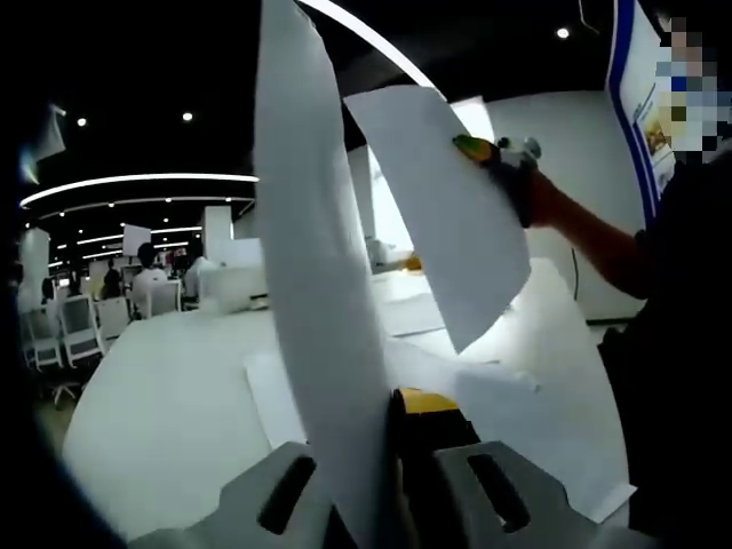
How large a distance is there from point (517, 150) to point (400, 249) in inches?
108.10

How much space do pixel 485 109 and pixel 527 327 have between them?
9.585 feet

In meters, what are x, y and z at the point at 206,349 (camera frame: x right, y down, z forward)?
(-0.314, 0.131, 0.324)

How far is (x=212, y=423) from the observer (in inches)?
5.39

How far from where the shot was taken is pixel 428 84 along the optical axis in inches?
71.78

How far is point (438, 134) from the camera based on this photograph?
0.23 meters

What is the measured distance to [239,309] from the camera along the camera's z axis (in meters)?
0.70

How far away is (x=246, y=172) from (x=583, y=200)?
5.31 m

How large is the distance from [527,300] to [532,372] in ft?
1.07

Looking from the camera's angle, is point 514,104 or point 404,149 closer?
point 404,149

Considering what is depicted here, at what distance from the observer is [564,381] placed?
157 mm

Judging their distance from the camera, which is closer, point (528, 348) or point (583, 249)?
point (528, 348)

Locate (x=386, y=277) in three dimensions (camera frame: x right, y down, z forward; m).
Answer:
(0.006, 0.014, 1.355)

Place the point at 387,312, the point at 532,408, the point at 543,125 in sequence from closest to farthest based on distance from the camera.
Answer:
the point at 532,408
the point at 387,312
the point at 543,125

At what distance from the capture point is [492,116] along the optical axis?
214.0 cm

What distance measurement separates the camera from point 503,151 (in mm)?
249

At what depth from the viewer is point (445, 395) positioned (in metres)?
0.18
